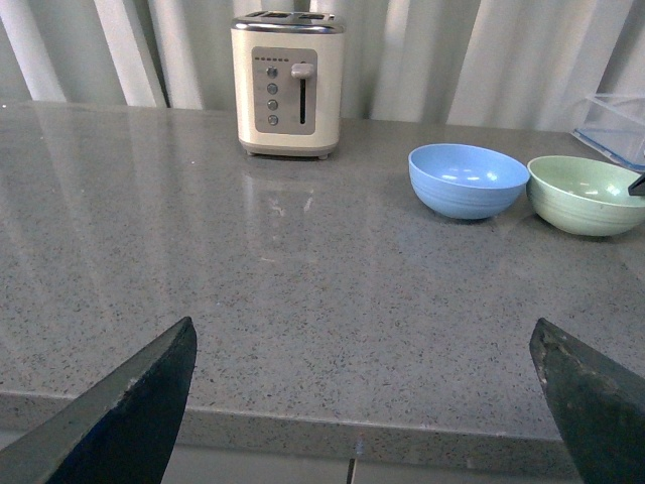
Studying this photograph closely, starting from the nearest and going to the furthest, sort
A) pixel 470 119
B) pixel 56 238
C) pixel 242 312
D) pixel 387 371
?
pixel 387 371
pixel 242 312
pixel 56 238
pixel 470 119

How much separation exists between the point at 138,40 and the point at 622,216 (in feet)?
2.657

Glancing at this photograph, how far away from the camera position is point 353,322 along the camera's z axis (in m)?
0.311

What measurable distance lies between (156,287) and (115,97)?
0.678 metres

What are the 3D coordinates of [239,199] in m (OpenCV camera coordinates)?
(-0.100, -0.059, 0.487)

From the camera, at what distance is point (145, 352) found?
0.272 feet

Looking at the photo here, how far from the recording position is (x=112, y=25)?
2.395 feet

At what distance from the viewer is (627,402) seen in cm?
7.2

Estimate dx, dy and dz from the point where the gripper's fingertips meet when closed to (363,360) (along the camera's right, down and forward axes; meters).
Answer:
(0.019, 0.057, 0.177)

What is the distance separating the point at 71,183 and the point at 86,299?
26.5 cm

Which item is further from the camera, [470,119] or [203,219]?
[470,119]

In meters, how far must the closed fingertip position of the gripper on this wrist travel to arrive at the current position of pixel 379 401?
0.170

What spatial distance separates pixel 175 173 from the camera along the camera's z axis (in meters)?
0.548

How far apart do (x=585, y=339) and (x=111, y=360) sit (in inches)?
13.59

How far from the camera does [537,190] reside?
437mm

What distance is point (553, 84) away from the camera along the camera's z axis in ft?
2.463

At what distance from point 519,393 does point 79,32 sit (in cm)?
93.6

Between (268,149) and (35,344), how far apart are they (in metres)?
0.379

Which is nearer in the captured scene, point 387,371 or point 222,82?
point 387,371

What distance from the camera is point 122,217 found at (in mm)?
442

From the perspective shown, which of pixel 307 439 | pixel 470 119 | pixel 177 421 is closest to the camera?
pixel 177 421

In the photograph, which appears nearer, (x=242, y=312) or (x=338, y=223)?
(x=242, y=312)

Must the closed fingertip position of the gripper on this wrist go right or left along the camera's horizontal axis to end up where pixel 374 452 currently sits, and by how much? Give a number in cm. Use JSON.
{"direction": "right", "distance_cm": 2.3}

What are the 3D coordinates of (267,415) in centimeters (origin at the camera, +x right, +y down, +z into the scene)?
(-3.3, 10.1, 24.1)

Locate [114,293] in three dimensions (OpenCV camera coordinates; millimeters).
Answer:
(-172, 38, 331)

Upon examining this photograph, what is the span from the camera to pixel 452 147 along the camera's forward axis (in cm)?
50.6

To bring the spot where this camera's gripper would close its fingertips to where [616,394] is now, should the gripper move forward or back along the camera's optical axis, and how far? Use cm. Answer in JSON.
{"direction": "back", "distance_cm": 2.7}
